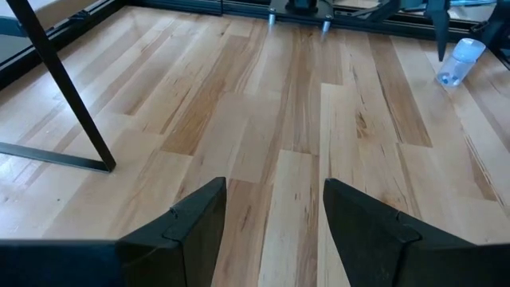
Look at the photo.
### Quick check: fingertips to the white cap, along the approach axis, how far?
27.8 centimetres

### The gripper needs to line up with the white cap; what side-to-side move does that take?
28.1 centimetres right

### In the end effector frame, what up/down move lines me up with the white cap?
6.1 centimetres up

